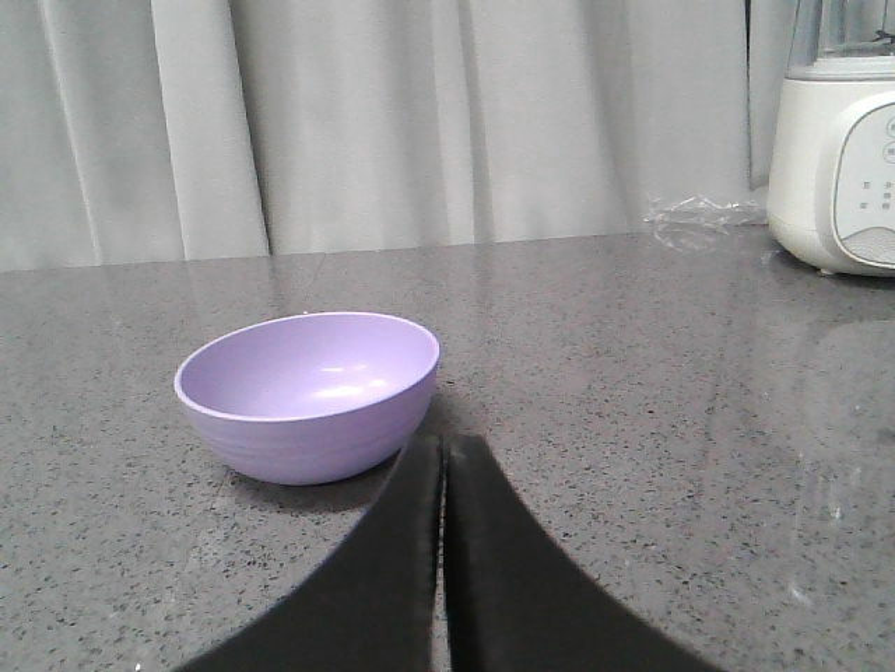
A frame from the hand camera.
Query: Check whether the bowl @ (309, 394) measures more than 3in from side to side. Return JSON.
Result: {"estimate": true}
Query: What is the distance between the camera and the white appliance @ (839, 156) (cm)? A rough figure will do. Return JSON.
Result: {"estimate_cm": 55}
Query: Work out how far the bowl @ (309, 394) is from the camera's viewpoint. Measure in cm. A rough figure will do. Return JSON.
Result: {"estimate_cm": 41}
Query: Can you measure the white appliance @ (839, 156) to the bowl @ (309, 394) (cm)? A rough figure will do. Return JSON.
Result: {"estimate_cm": 45}
